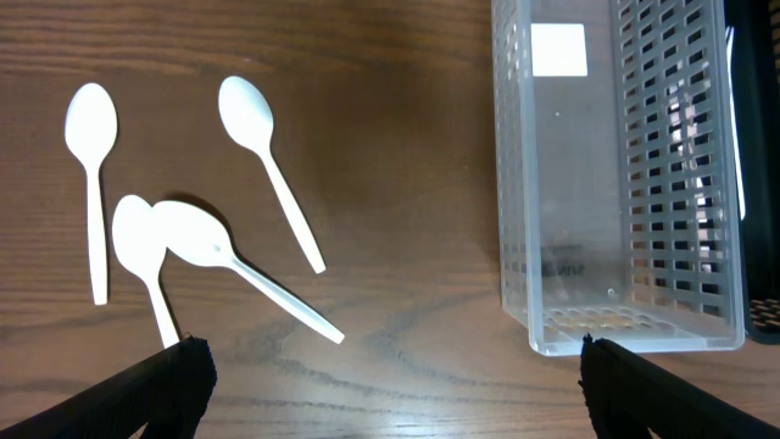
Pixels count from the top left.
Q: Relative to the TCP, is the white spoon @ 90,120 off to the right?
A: No
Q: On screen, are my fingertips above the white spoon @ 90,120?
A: No
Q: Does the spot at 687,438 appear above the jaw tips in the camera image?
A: No
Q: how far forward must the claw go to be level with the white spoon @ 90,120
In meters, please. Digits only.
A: 0.231
